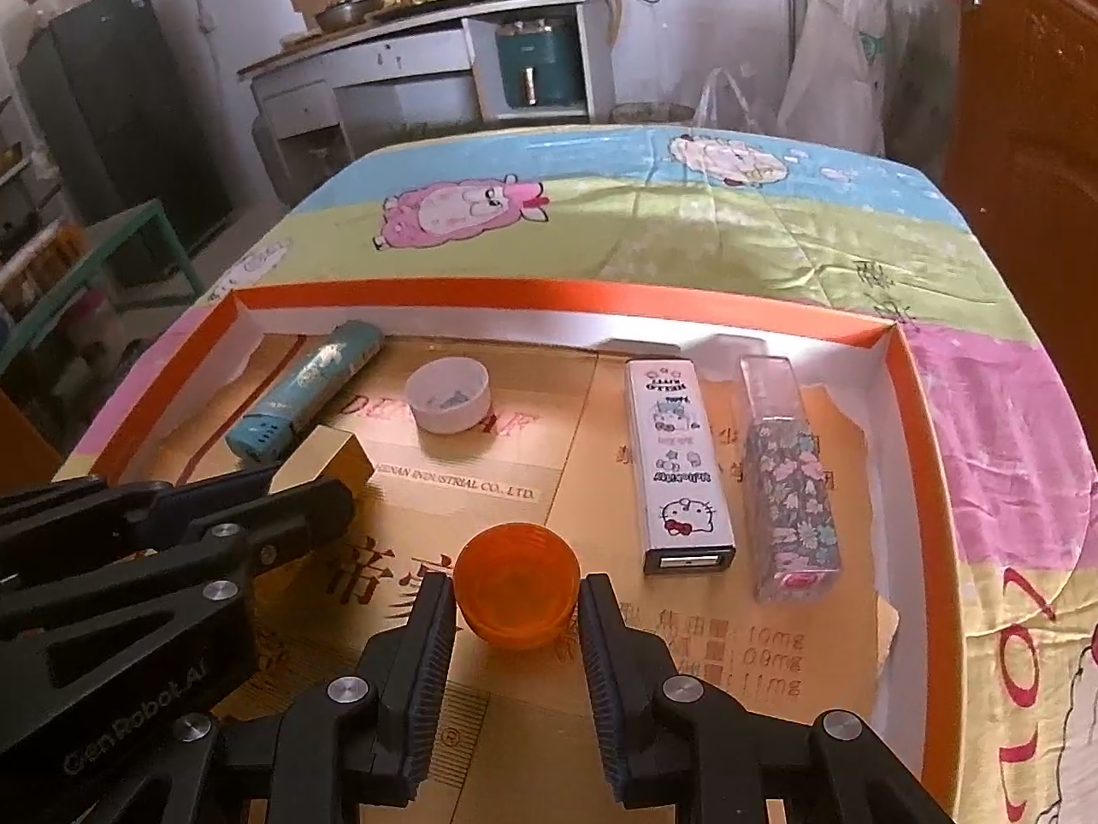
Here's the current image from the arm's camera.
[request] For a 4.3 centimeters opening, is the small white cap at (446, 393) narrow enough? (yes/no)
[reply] yes
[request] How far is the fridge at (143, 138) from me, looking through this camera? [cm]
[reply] The distance between the lens and the fridge at (143, 138) is 160.8 centimeters.
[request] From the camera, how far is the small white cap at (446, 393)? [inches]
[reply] The z-distance from the camera to the small white cap at (446, 393) is 7.4 inches.
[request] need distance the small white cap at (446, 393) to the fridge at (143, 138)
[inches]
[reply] The small white cap at (446, 393) and the fridge at (143, 138) are 102.7 inches apart.
